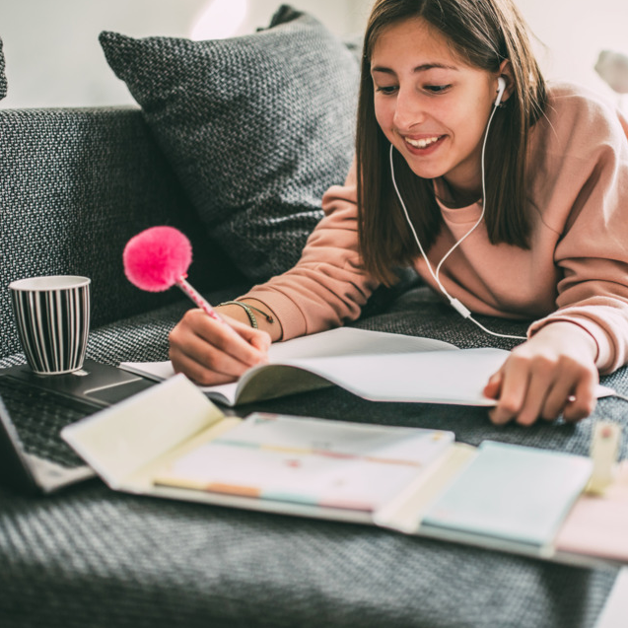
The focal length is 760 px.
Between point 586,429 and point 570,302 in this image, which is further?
point 570,302

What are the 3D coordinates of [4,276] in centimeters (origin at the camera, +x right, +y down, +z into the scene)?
(-41, -5, 101)

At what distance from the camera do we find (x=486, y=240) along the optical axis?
1.10m

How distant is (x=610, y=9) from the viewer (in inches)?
86.4

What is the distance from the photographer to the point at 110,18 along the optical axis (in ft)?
4.93

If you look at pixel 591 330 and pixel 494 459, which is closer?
pixel 494 459

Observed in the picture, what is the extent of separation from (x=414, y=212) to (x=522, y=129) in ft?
0.69

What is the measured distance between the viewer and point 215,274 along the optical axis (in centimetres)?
139

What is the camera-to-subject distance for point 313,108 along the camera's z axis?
1.34 metres

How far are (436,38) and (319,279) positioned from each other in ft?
1.19

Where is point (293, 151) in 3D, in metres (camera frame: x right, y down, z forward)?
(-0.04, -0.28, 1.29)

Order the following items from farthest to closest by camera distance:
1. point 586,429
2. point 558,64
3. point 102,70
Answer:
point 558,64
point 102,70
point 586,429

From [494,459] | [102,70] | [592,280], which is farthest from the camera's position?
[102,70]

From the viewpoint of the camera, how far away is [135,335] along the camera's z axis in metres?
1.06

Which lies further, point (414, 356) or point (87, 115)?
point (87, 115)

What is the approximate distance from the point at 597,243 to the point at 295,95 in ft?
1.98

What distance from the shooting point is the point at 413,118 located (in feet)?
3.16

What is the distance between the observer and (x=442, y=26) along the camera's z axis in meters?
0.94

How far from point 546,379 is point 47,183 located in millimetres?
748

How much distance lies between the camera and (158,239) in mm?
708

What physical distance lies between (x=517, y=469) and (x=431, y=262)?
27.3 inches

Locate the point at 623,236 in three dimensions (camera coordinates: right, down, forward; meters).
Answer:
(0.38, -0.10, 0.95)

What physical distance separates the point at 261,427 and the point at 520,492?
22cm
